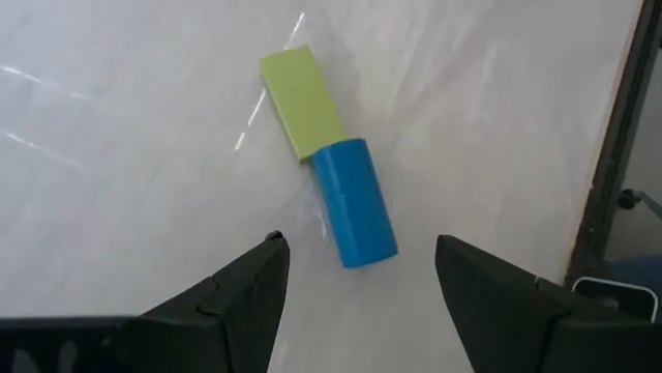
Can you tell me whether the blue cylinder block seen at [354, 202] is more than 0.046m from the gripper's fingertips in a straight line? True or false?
true

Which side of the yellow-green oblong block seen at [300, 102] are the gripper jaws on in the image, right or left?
right

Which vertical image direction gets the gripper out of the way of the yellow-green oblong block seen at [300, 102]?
down

